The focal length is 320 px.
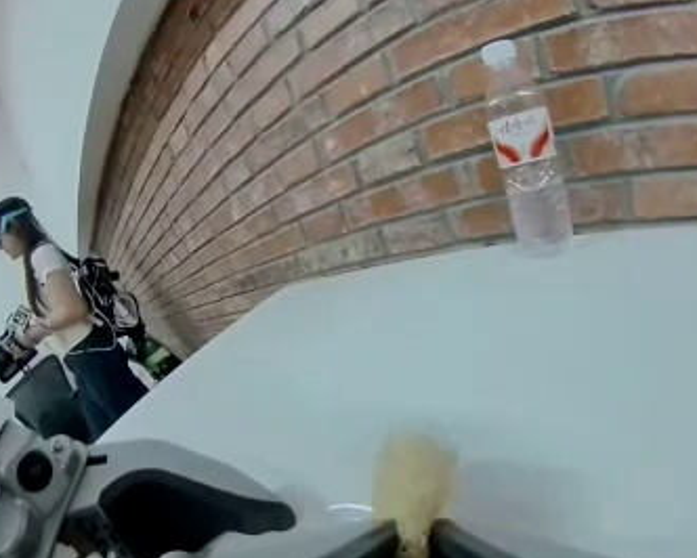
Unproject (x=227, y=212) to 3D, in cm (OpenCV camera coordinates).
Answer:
(-29.6, -16.8, 80.9)

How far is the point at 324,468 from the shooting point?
0.183 m

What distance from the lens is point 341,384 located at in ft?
0.888

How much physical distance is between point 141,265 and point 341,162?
141.6cm

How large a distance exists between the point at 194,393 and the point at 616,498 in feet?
1.611

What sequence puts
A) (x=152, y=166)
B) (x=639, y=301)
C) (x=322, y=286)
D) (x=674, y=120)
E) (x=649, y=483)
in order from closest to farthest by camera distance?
(x=649, y=483)
(x=639, y=301)
(x=674, y=120)
(x=322, y=286)
(x=152, y=166)

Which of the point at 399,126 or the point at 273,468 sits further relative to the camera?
the point at 399,126

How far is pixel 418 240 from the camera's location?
1.640 feet

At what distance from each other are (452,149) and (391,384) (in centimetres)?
32.1

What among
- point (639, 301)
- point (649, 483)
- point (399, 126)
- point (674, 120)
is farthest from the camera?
point (399, 126)

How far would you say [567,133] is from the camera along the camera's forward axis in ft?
1.006

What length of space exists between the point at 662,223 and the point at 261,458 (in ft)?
1.565

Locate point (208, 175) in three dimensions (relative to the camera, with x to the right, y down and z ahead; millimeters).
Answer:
(-337, -257, 785)

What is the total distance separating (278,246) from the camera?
2.430 ft

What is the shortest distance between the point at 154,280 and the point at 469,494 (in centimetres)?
170.2

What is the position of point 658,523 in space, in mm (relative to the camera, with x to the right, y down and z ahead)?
(115, 86, 60)

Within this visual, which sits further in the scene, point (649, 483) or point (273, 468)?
point (273, 468)

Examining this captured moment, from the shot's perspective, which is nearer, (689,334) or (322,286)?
(689,334)

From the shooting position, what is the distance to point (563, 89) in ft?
0.955

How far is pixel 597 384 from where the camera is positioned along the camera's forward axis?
138 millimetres

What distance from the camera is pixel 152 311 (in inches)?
73.32

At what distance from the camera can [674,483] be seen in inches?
2.68

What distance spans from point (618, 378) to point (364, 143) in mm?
455
